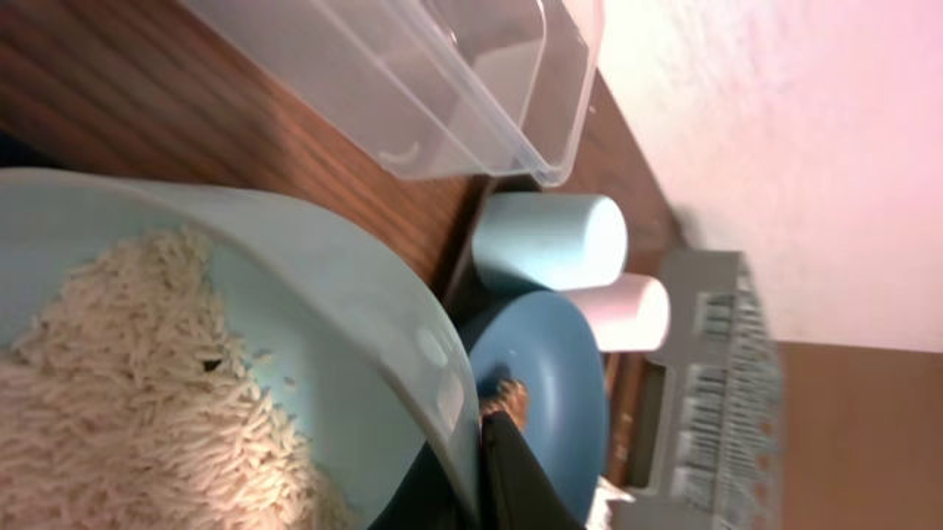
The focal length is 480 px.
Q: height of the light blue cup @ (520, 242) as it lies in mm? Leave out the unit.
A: 87
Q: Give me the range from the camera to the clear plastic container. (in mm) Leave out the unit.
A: 183
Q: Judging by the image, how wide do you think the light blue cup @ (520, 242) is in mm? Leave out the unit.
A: 60
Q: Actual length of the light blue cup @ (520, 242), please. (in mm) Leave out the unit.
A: 103
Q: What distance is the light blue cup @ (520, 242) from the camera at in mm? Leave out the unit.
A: 307
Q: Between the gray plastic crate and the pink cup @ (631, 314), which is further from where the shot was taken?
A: gray plastic crate
